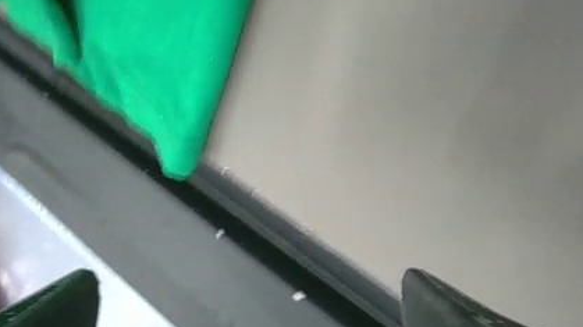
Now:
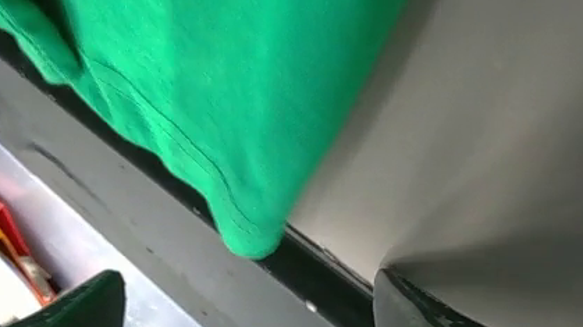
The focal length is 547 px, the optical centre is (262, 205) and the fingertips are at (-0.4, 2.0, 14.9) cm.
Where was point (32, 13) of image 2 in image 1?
[56, 13]
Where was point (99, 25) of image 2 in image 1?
[97, 25]
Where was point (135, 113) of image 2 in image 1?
[112, 79]
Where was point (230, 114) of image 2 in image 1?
[172, 70]
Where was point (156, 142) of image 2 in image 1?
[123, 99]
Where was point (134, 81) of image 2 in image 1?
[115, 57]
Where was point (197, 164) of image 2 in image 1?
[150, 105]
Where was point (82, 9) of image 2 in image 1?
[88, 16]
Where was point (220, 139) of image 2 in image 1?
[165, 87]
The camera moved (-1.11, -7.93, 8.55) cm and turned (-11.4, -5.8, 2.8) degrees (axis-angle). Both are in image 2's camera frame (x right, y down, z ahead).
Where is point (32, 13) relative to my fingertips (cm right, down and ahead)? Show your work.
In image 1: (56, 13)
Lens distortion: small
With the camera's turn undone = (56, 13) rotated by (11.4, 5.8, -2.8) degrees = (89, -101)
Shift in y = -101 − 13 = -114 px
Pixels from centre = -101 − 205 = -306 px
Depth = (focal length × move down − pixels from centre × move ahead) ÷ shift = (547 × (-7.93) − (-306) × 8.55) ÷ (-114) = (-4337.71 − (-2616.3)) ÷ (-114) = -1721.41 ÷ (-114) = 15.1 cm
Right of the camera = (x − centre x) × depth ÷ focal length = (32 − 262) × 15.1 ÷ 547 = -6.3 cm
Down from the camera = (y − centre y) × depth ÷ focal length = (13 − 205) × 15.1 ÷ 547 = -5.3 cm
Offset = (right, down, depth) − fingertips = (-6.3, -5.3, 15.1) − (-0.4, 2.0, 14.9) = (-5.9, -7.3, 0.2) cm
Would the fingertips close on that exact spot? no
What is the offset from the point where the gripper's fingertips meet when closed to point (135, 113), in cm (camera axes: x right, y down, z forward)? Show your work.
In image 1: (112, 79)
Lens distortion: small
With the camera's turn undone = (112, 79) rotated by (11.4, 5.8, -2.8) degrees = (153, -31)
Shift in y = -31 − 113 = -144 px
Pixels from centre = -31 − 205 = -236 px
Depth = (focal length × move down − pixels from centre × move ahead) ÷ shift = (547 × (-7.93) − (-236) × 8.55) ÷ (-144) = (-4337.71 − (-2017.8)) ÷ (-144) = -2319.91 ÷ (-144) = 16.1 cm
Right of the camera = (x − centre x) × depth ÷ focal length = (135 − 262) × 16.1 ÷ 547 = -3.7 cm
Down from the camera = (y − centre y) × depth ÷ focal length = (113 − 205) × 16.1 ÷ 547 = -2.7 cm
Offset = (right, down, depth) − fingertips = (-3.7, -2.7, 16.1) − (-0.4, 2.0, 14.9) = (-3.3, -4.7, 1.2) cm
Would the fingertips close on that exact spot? no
